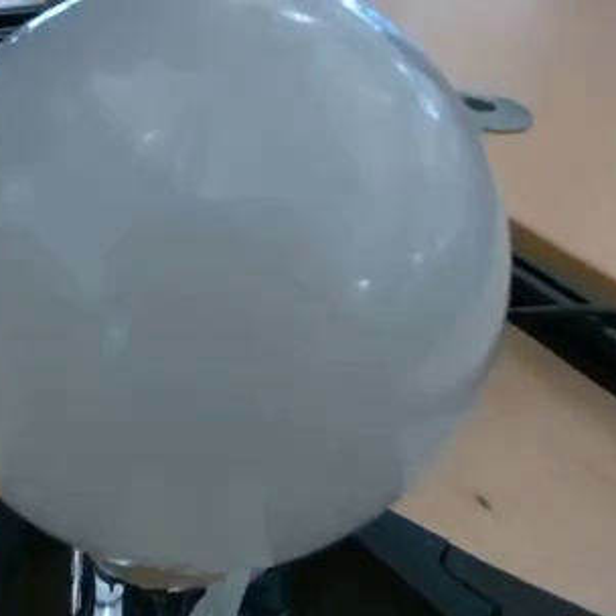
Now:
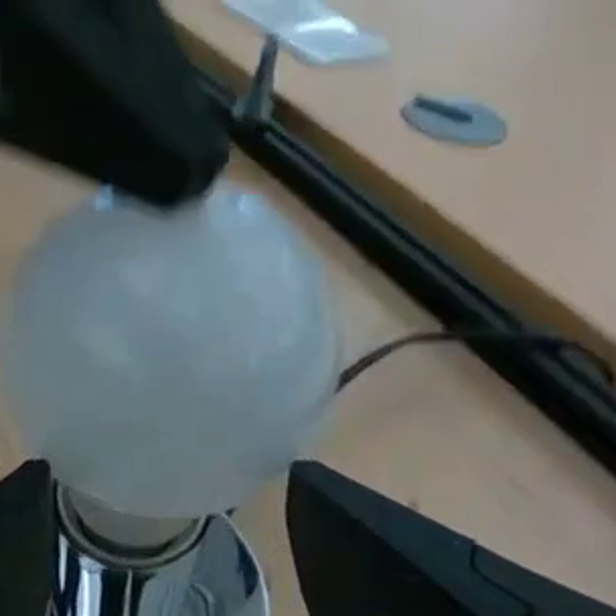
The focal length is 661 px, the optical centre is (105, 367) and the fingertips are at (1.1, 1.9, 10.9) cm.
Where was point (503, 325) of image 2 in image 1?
[567, 300]
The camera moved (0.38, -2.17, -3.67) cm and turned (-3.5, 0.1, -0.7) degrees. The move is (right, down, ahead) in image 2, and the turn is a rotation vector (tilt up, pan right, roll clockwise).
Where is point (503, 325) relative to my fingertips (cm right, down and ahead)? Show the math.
Same point in image 1: (567, 300)
Lens distortion: small
With the camera's turn undone = (567, 300) rotated by (3.5, -0.1, 0.7) degrees = (570, 265)
Parallax in x = 570 − 503 = 67 px
Pixels from centre = 570 − 105 = 465 px
Depth = (focal length × move right − pixels from centre × move ahead) / parallax = (661 × 0.38 − 465 × (-3.67)) / 67 = (251.18 − (-1706.55)) / 67 = 1957.73 / 67 = 29.2 cm
Right of the camera ≈ 17.7 cm
Down from the camera ≈ -1.9 cm
Offset = (right, down, depth) − fingertips = (17.7, -1.9, 29.2) − (1.1, 1.9, 10.9) = (16.6, -3.8, 18.3) cm
Is that point where the fingertips would close? no
